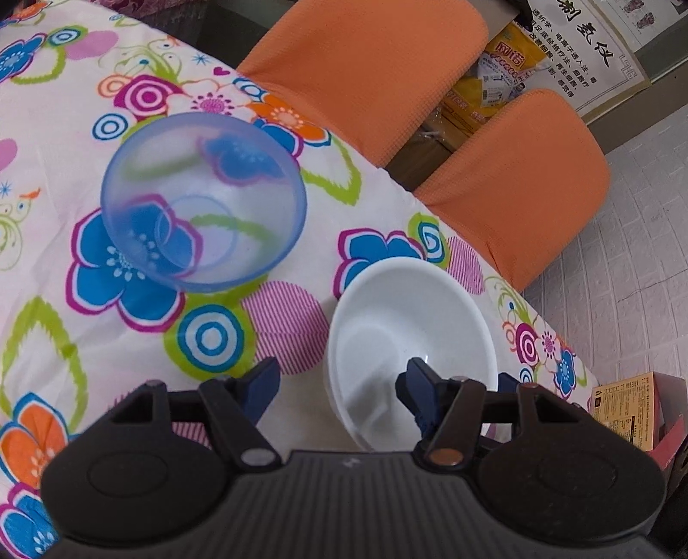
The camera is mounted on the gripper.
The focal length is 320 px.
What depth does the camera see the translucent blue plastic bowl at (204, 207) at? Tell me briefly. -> The camera is 171mm from the translucent blue plastic bowl at (204, 207).
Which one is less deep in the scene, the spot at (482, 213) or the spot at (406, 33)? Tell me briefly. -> That's the spot at (406, 33).
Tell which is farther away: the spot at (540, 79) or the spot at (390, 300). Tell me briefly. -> The spot at (540, 79), I'd say.
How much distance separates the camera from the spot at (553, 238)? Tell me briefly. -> 675mm or so.
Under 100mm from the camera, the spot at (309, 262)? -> no
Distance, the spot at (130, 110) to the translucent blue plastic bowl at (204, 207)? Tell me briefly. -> Approximately 104mm.
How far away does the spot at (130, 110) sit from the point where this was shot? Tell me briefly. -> 158mm.
